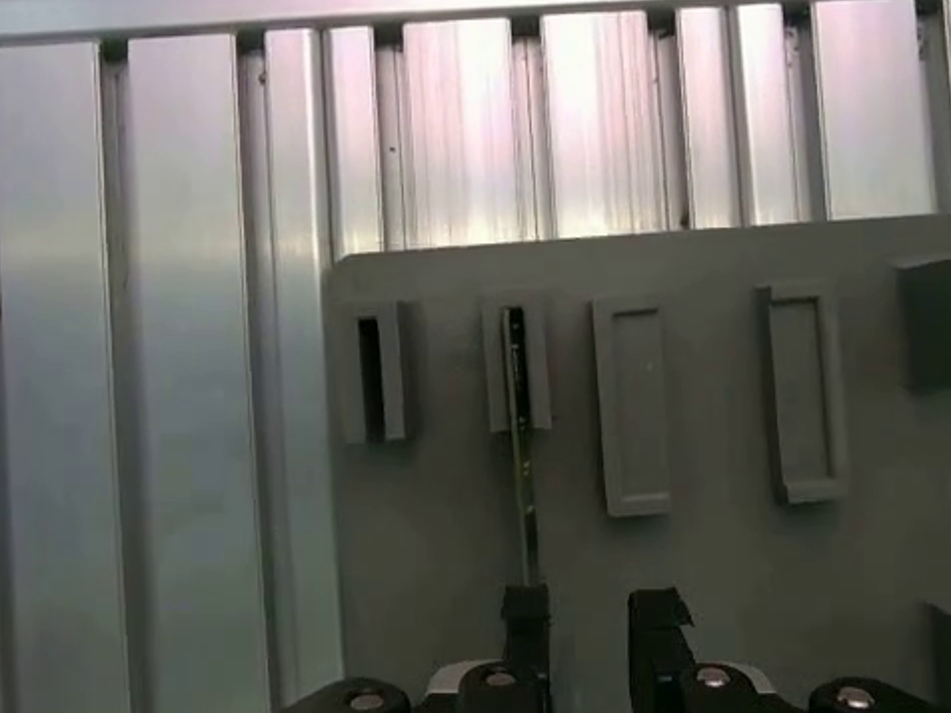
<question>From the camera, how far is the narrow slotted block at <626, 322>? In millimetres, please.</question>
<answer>Its depth is about 211 mm.</answer>
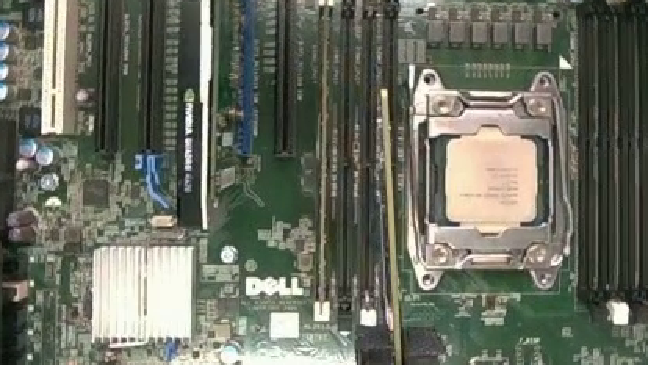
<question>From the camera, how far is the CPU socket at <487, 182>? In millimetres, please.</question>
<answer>Its depth is about 289 mm.</answer>
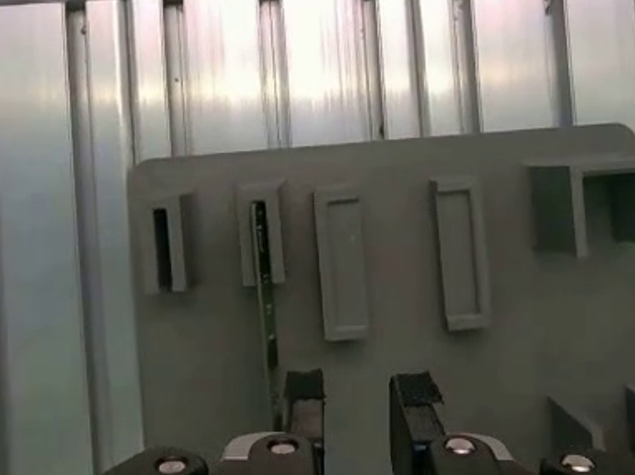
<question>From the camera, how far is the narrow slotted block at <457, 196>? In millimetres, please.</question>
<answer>Its depth is about 257 mm.</answer>
